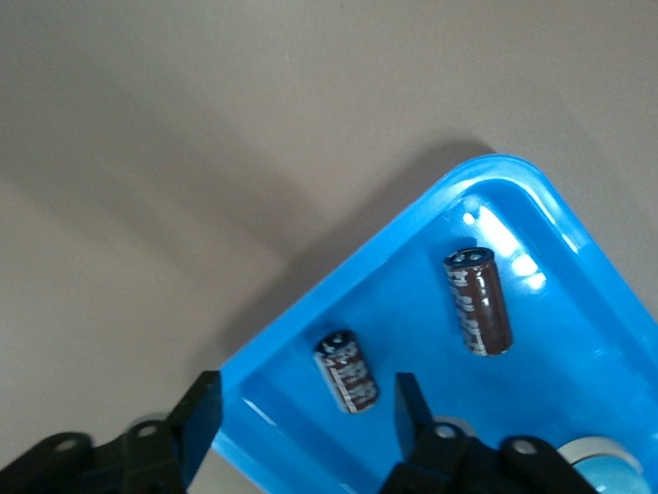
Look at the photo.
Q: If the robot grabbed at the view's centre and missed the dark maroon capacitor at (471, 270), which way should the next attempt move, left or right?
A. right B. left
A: A. right
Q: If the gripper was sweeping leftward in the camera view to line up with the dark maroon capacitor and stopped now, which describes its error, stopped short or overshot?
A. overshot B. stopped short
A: A. overshot
